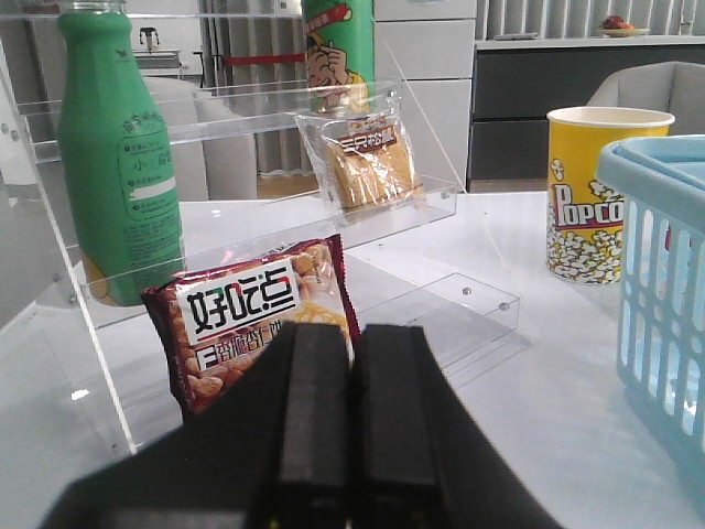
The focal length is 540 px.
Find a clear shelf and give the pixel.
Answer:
[266,226]

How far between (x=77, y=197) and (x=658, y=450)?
1.344 ft

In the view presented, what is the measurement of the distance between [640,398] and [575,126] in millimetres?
271

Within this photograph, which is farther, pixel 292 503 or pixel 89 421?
pixel 89 421

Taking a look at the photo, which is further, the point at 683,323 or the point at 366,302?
the point at 366,302

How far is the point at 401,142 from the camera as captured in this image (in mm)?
508

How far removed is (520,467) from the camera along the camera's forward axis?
0.35m

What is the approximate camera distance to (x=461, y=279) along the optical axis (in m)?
0.62

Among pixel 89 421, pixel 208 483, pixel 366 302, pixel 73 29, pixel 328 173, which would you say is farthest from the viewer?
pixel 366 302

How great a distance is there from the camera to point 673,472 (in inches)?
13.54

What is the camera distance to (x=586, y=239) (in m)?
0.57

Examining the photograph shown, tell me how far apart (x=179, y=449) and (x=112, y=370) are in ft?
1.47

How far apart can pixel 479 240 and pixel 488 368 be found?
0.30 m

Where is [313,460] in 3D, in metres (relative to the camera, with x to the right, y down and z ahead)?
(-0.006, 0.030, 0.075)

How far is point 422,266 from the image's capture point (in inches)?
26.07

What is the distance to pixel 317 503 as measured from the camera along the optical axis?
0.07 meters

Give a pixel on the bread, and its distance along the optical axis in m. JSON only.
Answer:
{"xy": [364, 165], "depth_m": 0.485}

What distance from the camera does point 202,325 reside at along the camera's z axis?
0.33m

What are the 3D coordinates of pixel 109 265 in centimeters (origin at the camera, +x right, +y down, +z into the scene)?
(-15.6, 1.6, 34.7)
